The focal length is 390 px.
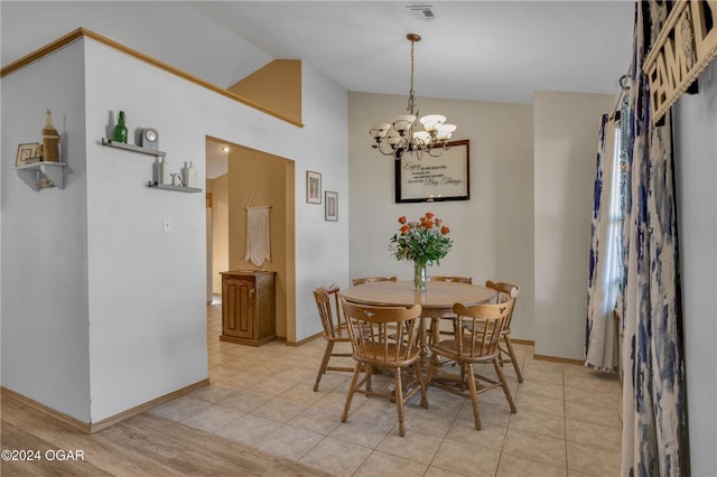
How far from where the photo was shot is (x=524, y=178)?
447 centimetres

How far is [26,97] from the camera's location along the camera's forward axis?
284cm

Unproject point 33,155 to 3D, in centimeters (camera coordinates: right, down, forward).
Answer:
(-223, -57, 270)

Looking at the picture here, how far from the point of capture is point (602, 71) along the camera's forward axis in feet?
10.2

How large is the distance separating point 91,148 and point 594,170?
409 cm

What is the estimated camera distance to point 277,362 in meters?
3.94

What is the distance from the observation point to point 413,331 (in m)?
2.55

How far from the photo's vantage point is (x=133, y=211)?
2.74 m

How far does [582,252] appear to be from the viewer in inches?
148

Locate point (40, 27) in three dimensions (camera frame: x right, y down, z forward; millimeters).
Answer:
(-2459, -1635, 3049)

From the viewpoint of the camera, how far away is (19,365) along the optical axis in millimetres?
2979

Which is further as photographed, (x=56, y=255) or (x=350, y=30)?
(x=350, y=30)

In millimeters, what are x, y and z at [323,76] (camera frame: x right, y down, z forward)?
(-435, -1997, 4859)

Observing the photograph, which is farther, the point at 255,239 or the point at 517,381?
the point at 255,239

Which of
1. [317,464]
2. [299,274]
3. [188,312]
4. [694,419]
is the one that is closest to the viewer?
[694,419]

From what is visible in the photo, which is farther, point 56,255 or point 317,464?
point 56,255

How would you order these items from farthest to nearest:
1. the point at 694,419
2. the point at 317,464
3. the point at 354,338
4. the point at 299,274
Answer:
1. the point at 299,274
2. the point at 354,338
3. the point at 317,464
4. the point at 694,419

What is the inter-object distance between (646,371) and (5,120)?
425 centimetres

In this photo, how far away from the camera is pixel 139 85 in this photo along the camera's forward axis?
9.12 feet

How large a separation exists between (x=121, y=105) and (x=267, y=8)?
1508 millimetres

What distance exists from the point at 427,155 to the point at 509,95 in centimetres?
116

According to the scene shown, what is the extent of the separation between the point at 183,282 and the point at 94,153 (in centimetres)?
112

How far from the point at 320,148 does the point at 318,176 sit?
37 centimetres
